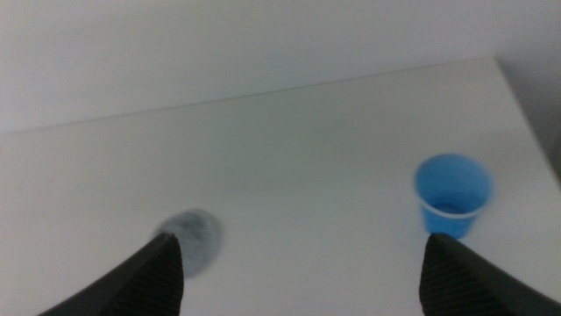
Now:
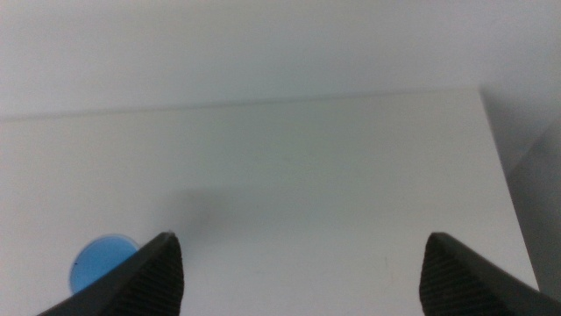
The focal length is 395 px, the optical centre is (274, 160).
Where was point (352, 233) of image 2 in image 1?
[380, 188]
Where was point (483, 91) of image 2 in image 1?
[500, 60]
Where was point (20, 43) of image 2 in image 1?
[82, 43]
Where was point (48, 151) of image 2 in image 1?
[103, 147]
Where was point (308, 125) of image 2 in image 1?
[333, 103]
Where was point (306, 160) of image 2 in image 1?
[332, 131]
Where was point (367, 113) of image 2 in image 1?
[388, 88]
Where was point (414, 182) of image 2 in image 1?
[438, 140]
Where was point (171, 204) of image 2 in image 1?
[209, 178]
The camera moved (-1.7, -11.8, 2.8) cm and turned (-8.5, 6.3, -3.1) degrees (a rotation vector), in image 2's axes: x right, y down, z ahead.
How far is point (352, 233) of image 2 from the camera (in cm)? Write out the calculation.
Same point in image 1: (380, 188)
Lens distortion: small
Corrected for the turn = (380, 188) rotated by (8.5, -6.3, 3.1) degrees = (334, 134)
Parallax in y = 134 - 233 = -99 px
Pixels from centre = 134 - 160 = -26 px
Depth = (focal length * move down - pixels from centre * move ahead) / parallax = (395 * (-11.8) - (-26) * 2.8) / (-99) = (-4661 - (-72.8)) / (-99) = -4588.2 / (-99) = 46.3 cm
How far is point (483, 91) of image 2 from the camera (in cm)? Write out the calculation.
Same point in image 1: (500, 60)
Lens distortion: small
Corrected for the turn = (500, 60) rotated by (8.5, -6.3, 3.1) degrees = (461, 14)
Parallax in y = 14 - 91 = -77 px
Pixels from centre = 14 - 160 = -146 px
Depth = (focal length * move down - pixels from centre * move ahead) / parallax = (395 * (-11.8) - (-146) * 2.8) / (-77) = (-4661 - (-408.8)) / (-77) = -4252.2 / (-77) = 55.2 cm
